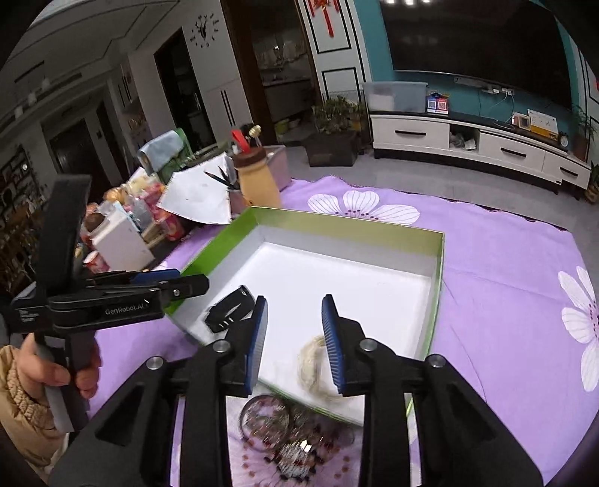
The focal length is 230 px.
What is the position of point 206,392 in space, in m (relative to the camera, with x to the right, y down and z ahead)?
(-0.026, 0.044, 0.054)

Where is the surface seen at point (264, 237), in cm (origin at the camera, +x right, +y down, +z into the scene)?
(-5.3, -1.0, 37.9)

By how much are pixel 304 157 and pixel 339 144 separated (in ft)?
1.724

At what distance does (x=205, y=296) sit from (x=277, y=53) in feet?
14.379

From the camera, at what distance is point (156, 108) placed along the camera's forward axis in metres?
2.715

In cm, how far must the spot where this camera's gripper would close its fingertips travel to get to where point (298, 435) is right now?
13.6

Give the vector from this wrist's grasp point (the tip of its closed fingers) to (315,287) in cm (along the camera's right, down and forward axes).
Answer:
(2.3, 2.0, 16.4)

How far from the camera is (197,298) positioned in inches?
11.22

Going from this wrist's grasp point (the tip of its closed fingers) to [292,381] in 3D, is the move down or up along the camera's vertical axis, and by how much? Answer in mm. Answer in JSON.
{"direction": "down", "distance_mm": 102}

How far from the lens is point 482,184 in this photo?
115.5 centimetres

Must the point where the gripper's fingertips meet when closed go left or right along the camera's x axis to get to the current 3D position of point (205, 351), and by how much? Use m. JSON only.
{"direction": "left", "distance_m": 0.034}

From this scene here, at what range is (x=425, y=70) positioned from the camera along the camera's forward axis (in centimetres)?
117.2

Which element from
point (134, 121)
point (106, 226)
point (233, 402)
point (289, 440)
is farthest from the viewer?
point (134, 121)

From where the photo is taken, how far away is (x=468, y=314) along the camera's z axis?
20.5 cm

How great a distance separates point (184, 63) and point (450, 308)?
185.24 inches

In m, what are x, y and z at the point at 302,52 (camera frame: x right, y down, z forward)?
(0.108, -3.182, 2.867)

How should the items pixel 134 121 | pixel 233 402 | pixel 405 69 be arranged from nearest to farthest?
pixel 233 402 → pixel 405 69 → pixel 134 121

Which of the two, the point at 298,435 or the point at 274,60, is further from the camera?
the point at 274,60

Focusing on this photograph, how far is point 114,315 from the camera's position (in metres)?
0.104

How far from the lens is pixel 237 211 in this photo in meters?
0.479

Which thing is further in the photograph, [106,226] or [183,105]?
[183,105]

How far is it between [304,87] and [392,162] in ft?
8.298

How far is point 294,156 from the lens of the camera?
2.174 metres

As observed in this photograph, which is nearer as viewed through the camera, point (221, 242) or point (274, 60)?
point (221, 242)

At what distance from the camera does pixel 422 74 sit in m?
1.246

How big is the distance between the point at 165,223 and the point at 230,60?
256.0cm

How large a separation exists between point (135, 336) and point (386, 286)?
1.244 ft
